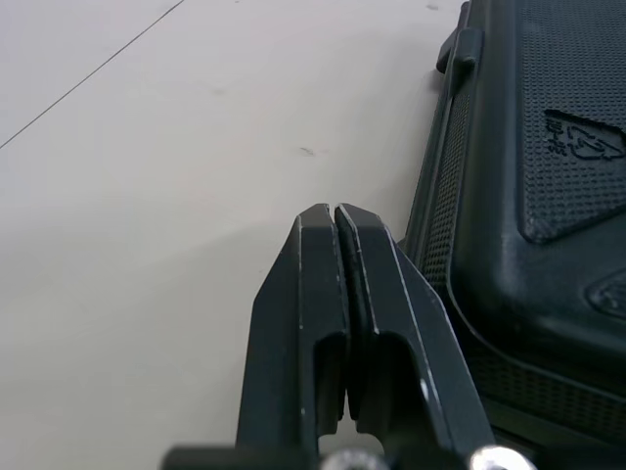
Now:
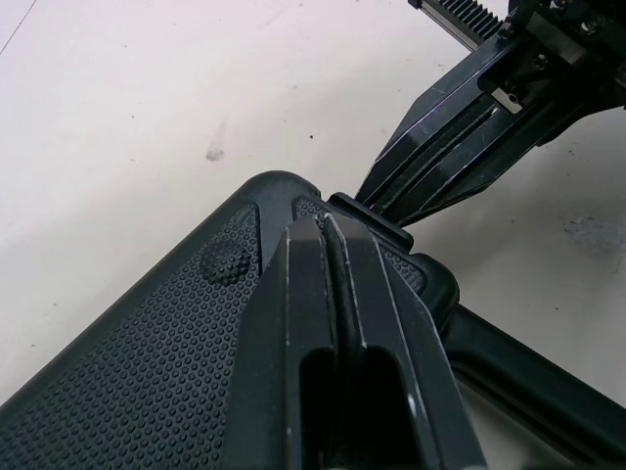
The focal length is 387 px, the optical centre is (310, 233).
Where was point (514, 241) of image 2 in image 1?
out of view
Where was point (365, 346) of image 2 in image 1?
on the gripper
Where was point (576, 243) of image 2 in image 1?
out of view
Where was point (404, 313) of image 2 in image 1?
on the gripper
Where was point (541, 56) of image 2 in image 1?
out of view
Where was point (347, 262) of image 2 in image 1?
on the gripper
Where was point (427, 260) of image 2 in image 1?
on the gripper
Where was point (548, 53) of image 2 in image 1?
out of view
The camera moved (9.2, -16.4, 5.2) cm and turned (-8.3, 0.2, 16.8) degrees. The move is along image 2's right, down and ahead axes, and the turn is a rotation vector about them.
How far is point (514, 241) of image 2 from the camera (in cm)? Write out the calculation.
Match in image 1: out of view, so can't triangulate
Depth ≈ 15.6 cm
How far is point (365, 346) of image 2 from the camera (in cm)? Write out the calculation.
Match in image 1: it moves with the camera, so can't triangulate
Depth ≈ 5.6 cm
